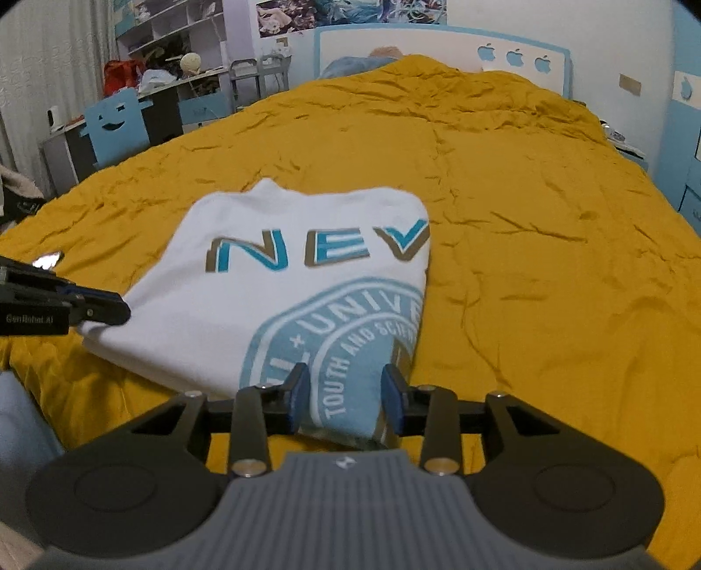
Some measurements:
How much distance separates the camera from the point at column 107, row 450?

5.2 centimeters

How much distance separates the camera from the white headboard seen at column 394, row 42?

147.7 centimeters

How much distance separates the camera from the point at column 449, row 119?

92.2 centimeters

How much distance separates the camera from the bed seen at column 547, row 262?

30.3 centimeters

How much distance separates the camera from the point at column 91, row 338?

19.0 centimeters

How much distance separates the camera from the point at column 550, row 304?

24.6 centimeters

